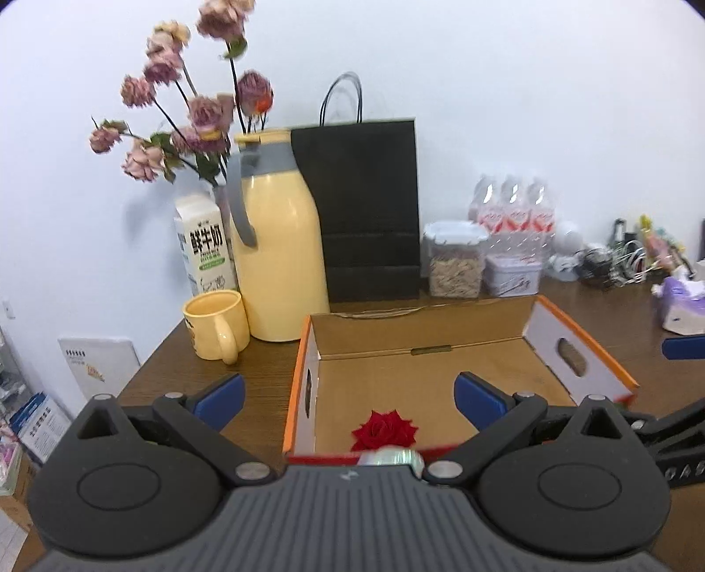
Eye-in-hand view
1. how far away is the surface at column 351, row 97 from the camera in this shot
58 cm
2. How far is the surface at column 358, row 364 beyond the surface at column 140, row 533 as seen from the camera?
40 cm
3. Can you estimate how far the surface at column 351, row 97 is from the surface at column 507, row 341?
53 cm
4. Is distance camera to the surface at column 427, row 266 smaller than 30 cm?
no
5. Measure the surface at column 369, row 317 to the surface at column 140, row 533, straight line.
39 cm
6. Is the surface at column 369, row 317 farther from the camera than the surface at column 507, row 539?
yes
